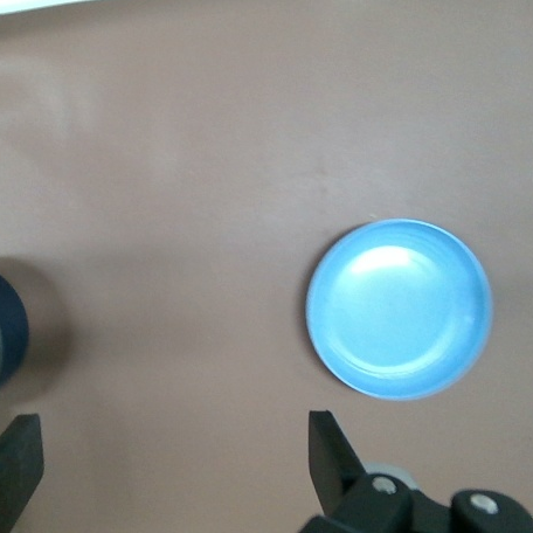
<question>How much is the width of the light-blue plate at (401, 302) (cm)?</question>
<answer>20.0 cm.</answer>
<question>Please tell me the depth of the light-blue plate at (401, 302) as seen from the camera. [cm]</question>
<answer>50.5 cm.</answer>
